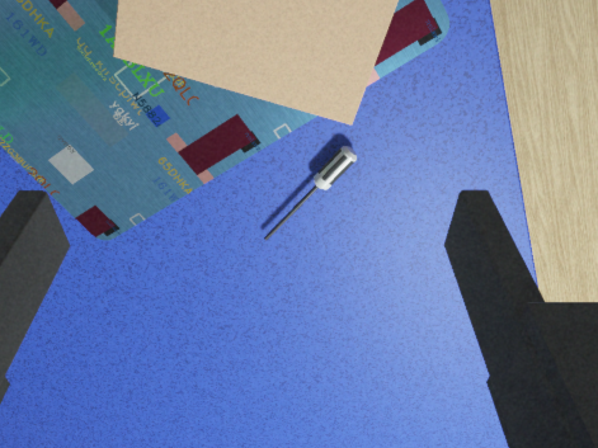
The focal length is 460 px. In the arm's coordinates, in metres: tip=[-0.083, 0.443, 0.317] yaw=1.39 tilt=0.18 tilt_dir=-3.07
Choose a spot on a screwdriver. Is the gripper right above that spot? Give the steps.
Screwdriver: at (324, 179)
Going straight down, the gripper lands at: (293, 38)
Error right in the image ≈ 0.027 m
Error up in the image ≈ -0.128 m
Image right, in the arm's axes = (cos(yaw), sin(yaw)) = (cos(1.39), sin(1.39)) = (0.180, 0.984)
Image up, in the arm's axes = (-sin(yaw), cos(yaw)) = (-0.984, 0.180)
Move = error right × image right + error up × image up = 0.027 × (0.180, 0.984) + (-0.128) × (-0.984, 0.180) = (0.131, 0.004) m
New position = tip + move = (-0.083, 0.443) + (0.131, 0.004) = (0.048, 0.447) m
Length of the move = √(0.131² + 0.004²) = 0.131 m
Lined up (within 0.02 m)? 0.131 ≥ 0.02, so no
